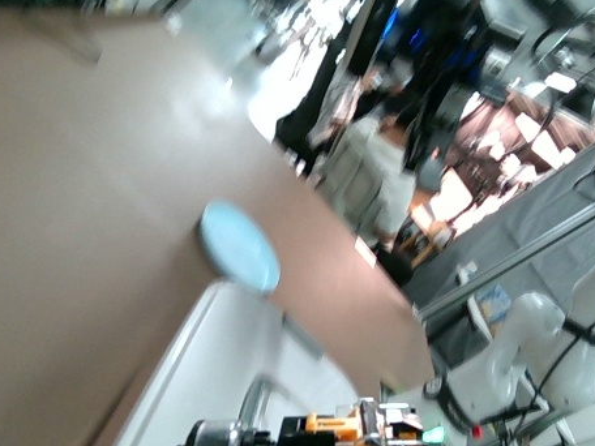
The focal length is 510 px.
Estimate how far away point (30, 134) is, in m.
0.634
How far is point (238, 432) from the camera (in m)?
0.144
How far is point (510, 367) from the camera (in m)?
0.995
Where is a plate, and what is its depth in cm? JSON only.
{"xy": [240, 252], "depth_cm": 90.1}
